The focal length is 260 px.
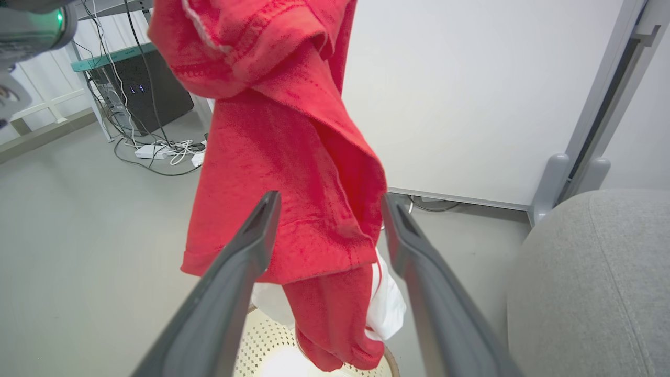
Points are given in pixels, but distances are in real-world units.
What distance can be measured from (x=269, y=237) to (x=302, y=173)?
4.0 cm

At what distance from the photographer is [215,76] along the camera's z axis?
0.098m

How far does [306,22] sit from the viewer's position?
85 mm

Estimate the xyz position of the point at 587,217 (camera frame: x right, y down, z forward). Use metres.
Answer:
(0.321, 0.038, 0.308)

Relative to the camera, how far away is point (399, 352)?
50.4 cm

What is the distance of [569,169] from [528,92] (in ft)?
0.721

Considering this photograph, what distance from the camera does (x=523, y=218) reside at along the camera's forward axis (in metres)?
0.732

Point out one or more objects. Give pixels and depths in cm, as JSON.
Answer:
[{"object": "white power strip", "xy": [149, 152], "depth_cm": 142.1}, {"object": "black box", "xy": [156, 94], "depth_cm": 178.4}]

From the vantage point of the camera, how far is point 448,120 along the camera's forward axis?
615mm

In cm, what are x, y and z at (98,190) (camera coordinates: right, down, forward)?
(-111.8, 1.8, 118.3)

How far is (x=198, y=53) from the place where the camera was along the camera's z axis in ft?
0.306

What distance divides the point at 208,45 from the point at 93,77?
1964 mm

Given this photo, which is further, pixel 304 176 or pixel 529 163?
pixel 529 163

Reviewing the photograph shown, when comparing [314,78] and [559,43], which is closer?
[314,78]

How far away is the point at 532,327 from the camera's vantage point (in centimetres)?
31.6

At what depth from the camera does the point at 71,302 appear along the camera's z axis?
2.274ft

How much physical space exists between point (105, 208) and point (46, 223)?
0.260 m

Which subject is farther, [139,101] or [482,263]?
[139,101]
